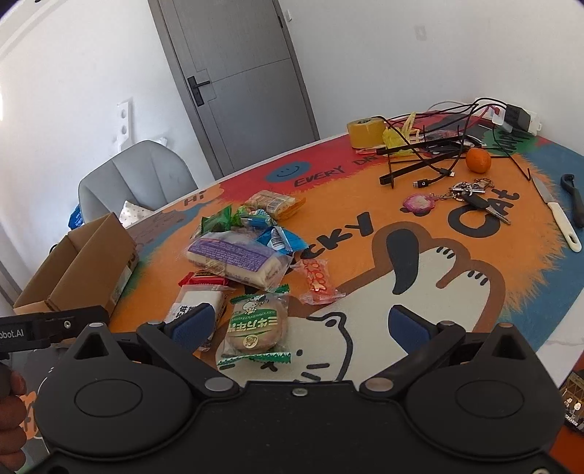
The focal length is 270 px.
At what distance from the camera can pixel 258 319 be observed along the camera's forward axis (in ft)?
0.734

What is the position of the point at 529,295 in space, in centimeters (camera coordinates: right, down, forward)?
(20.4, 4.9, 17.4)

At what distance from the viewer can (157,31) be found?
126.8 centimetres

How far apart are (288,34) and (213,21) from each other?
552 mm

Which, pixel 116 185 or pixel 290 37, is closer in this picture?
pixel 116 185

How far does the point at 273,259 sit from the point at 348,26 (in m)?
1.202

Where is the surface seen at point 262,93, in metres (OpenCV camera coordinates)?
(-0.269, -1.065, 1.760)

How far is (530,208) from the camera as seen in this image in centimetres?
25.3

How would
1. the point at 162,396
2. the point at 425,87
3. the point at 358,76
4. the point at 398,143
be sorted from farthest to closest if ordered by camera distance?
the point at 358,76 → the point at 425,87 → the point at 398,143 → the point at 162,396

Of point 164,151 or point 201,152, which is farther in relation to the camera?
point 201,152

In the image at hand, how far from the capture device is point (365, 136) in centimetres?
51.0

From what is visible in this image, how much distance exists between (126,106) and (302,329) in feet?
6.517

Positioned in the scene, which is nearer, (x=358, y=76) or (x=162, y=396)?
(x=162, y=396)

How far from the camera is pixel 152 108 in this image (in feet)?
5.110

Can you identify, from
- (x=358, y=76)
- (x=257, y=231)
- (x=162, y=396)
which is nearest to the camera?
(x=162, y=396)

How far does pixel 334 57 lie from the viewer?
47.43 inches

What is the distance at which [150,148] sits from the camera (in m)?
0.928

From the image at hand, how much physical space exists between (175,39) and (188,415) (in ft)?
6.903

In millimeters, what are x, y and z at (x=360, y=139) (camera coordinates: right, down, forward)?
(122, -205, 518)

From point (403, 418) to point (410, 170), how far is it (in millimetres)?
403

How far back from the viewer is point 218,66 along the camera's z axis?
5.124 ft

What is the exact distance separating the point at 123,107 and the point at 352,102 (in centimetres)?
152.3

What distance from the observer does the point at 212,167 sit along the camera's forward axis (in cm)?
192.1
